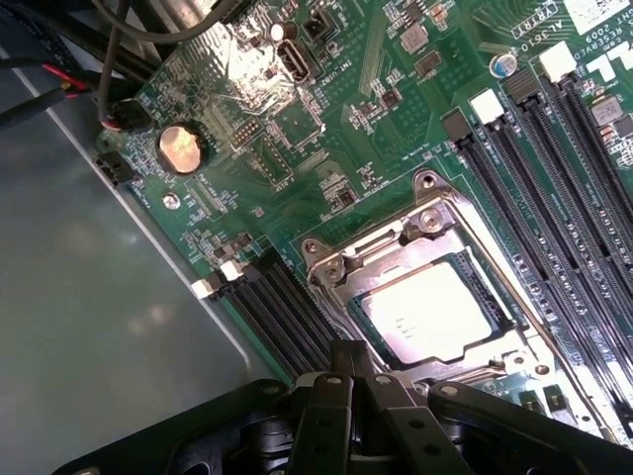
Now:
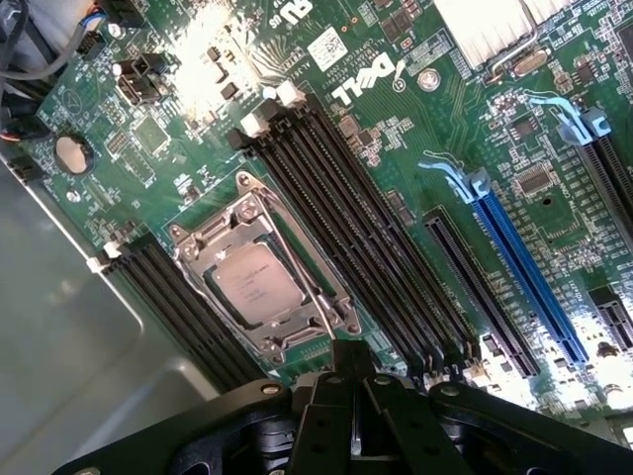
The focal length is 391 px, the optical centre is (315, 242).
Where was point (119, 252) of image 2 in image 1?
[240, 274]
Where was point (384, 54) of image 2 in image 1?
out of view
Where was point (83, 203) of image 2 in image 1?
[183, 210]
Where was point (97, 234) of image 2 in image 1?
[196, 248]
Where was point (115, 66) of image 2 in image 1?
[274, 28]
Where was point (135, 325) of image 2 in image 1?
[239, 362]
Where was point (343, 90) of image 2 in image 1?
[607, 60]
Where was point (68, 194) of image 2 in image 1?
[166, 199]
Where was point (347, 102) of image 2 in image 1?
[609, 77]
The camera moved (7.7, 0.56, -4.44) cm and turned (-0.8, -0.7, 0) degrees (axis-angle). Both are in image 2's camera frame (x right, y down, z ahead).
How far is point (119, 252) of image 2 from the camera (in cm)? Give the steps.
Match in image 1: (240, 274)
Lens distortion: small
Corrected for the turn = (240, 274) rotated by (0.8, 0.7, 0) degrees = (245, 268)
Disparity in x = 245 − 119 = 126 px
Pixels from centre = 245 − 315 = -70 px
Depth = (focal length × move right − pixels from centre × move ahead) ÷ disparity = (391 × 7.7 − (-70) × (-4.44)) ÷ 126 = (3010.7 − 310.8) ÷ 126 = 2699.9 ÷ 126 = 21.4 cm
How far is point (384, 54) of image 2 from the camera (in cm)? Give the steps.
Match in image 1: out of view, so can't triangulate
Depth ≈ 14.7 cm
